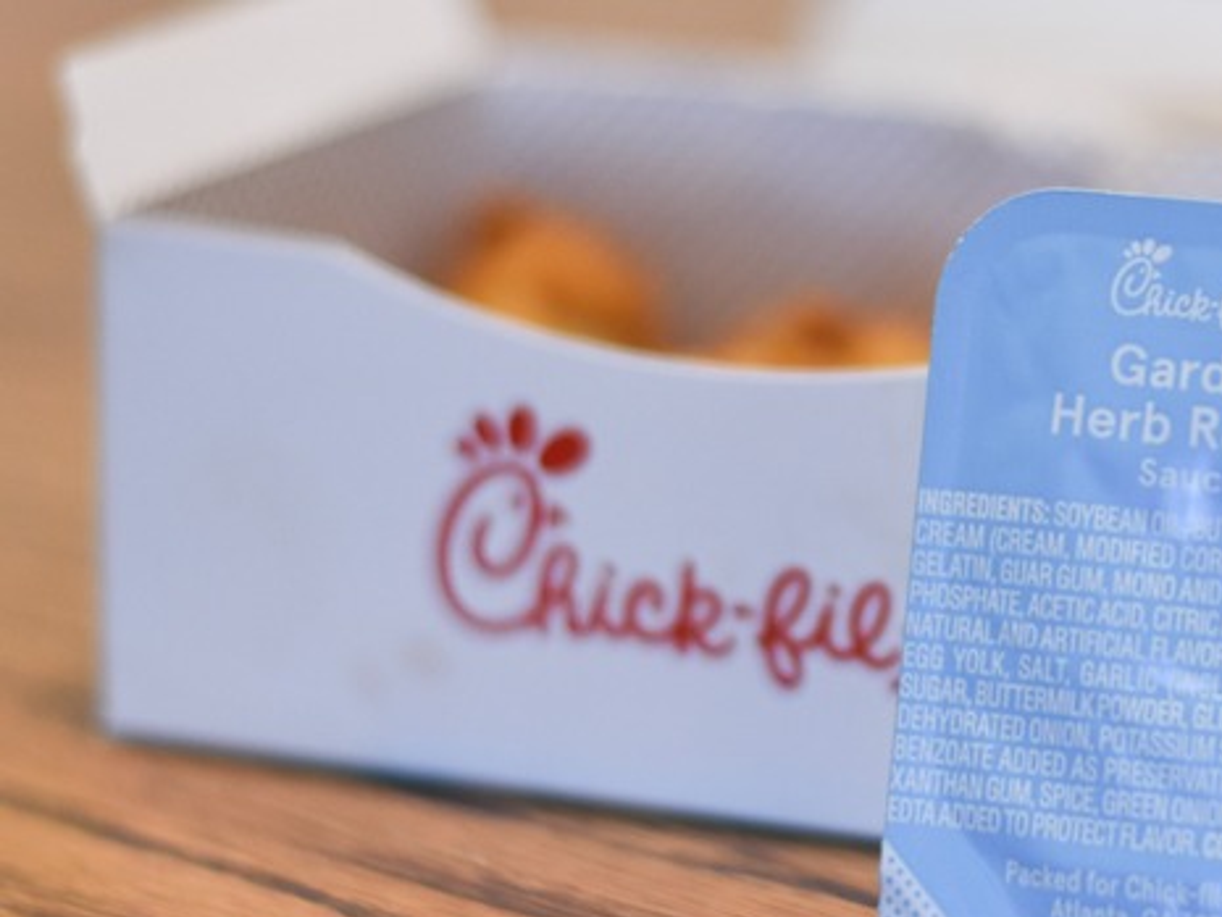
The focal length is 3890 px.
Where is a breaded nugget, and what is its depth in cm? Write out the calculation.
Location: (821, 337)
Opposite edges: (708, 348), (926, 340)
Apparent size = √((926 − 708)² + (348 − 340)²) = 218 px
True size ≈ 2.5 cm
Depth = focal length × true size / apparent size = 3890 × 2.5 / 218 = 44.6 cm
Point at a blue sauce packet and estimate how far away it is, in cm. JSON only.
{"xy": [1218, 618], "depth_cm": 33.8}
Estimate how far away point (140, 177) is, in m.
0.397
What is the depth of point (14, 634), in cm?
43.3
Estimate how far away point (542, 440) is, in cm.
37.7
